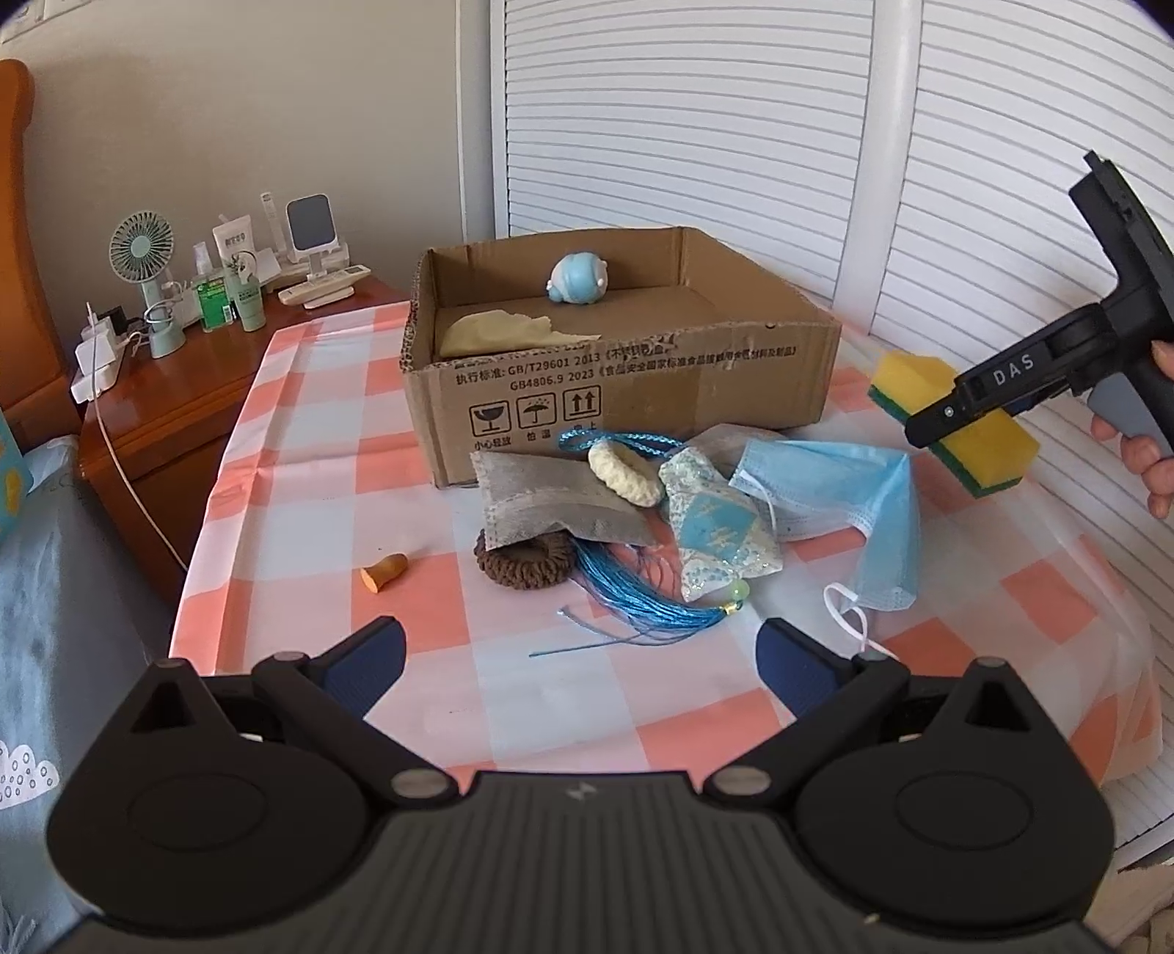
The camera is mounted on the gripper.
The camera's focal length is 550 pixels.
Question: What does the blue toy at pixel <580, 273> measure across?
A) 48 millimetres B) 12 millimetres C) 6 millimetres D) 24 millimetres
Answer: A

